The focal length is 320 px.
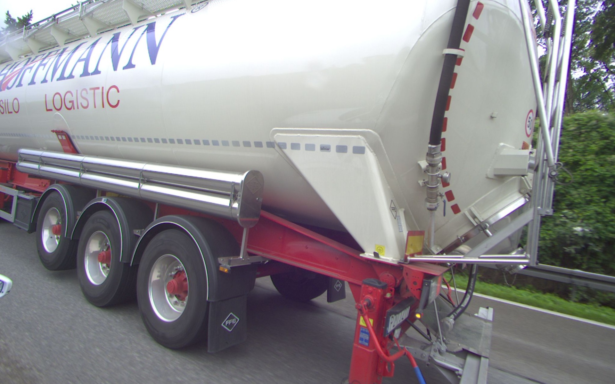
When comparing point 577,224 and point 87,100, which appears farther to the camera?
point 87,100

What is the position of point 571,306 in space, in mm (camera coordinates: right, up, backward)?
(5530, -2142, -6653)

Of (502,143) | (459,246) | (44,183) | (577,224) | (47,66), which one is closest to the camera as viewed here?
(502,143)

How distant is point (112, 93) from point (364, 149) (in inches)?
124

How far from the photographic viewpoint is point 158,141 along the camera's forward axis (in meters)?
3.34

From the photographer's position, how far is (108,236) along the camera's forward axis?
3520 millimetres

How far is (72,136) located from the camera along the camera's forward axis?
4.46 meters

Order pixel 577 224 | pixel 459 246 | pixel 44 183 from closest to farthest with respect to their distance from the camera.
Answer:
pixel 459 246, pixel 577 224, pixel 44 183

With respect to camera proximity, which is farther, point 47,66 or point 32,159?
point 32,159

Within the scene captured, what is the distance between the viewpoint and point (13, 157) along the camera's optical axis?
654 centimetres

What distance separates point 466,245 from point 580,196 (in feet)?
2.73

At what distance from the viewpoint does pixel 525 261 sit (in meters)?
2.28

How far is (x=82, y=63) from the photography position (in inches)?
157

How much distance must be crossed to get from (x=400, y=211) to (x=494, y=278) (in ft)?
6.55

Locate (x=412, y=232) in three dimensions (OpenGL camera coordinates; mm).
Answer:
(739, -219, -2268)

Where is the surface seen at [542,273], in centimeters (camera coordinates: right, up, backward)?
(178, -54, -241)

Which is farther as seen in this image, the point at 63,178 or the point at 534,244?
the point at 63,178

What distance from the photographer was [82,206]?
3.78m

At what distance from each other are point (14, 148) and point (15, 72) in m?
1.49

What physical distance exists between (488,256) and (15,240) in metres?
7.93

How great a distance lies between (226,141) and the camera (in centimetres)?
281

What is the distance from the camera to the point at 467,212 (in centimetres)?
188

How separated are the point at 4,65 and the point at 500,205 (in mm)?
9370
